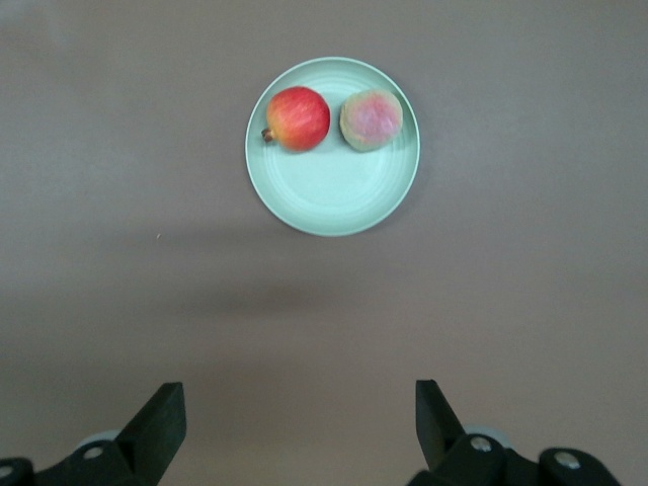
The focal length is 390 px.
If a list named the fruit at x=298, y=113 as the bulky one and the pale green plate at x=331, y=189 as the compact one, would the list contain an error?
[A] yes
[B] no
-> [A] yes
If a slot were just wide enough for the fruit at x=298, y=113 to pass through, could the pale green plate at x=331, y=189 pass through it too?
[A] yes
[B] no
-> [B] no
